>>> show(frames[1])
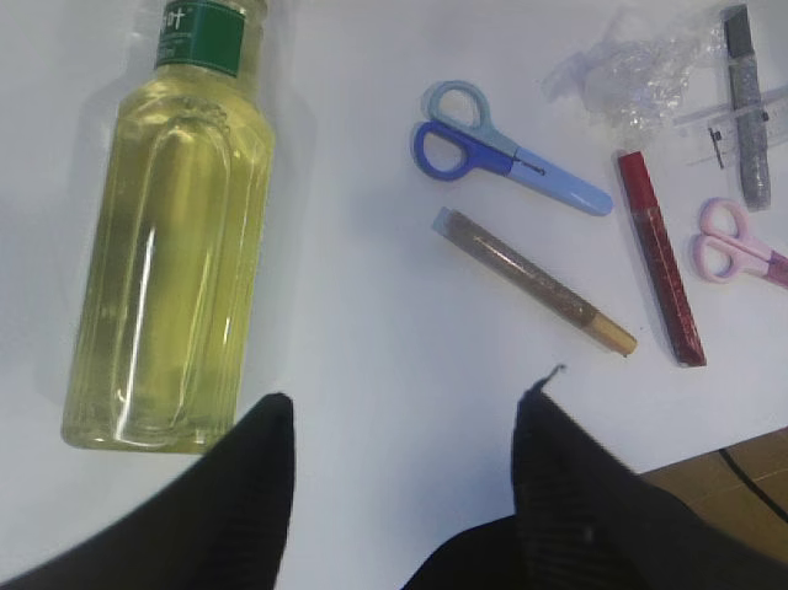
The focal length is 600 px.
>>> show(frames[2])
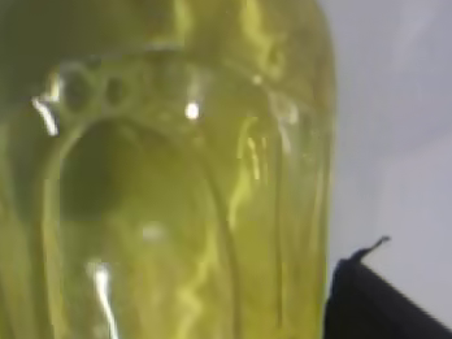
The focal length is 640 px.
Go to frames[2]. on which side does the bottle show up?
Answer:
left
